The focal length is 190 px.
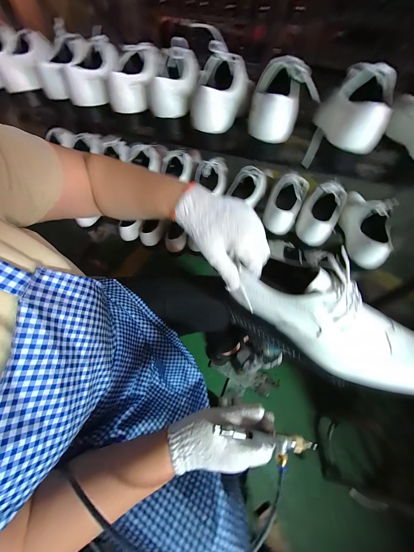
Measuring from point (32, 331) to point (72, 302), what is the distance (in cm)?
4.7

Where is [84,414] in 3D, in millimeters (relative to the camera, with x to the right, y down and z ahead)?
(-151, 171, 235)

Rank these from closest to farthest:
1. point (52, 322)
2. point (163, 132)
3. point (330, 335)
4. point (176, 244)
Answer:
1. point (52, 322)
2. point (330, 335)
3. point (163, 132)
4. point (176, 244)

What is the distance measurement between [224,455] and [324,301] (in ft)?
0.734

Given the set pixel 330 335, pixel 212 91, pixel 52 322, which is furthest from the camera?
pixel 212 91

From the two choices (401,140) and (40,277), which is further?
(401,140)

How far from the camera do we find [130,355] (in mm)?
411

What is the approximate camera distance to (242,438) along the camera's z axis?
0.761 ft

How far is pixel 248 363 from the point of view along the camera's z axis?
504 mm

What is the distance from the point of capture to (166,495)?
320 mm

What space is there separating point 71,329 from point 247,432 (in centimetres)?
24.3

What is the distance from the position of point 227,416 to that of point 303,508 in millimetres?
796

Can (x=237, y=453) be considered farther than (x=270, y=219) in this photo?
No

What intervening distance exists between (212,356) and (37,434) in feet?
2.387

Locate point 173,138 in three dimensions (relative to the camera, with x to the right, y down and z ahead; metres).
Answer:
(-0.081, -0.329, 0.456)

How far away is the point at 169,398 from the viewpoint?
0.468m

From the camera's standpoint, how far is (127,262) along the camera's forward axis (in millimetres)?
1146

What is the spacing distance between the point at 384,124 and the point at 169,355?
593mm

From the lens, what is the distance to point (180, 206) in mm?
239

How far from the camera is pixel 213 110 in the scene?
1.179 feet

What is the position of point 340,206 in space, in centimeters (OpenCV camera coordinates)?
(36.4, -18.9, 51.9)

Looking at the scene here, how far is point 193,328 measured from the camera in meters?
0.511

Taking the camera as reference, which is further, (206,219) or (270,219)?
(270,219)
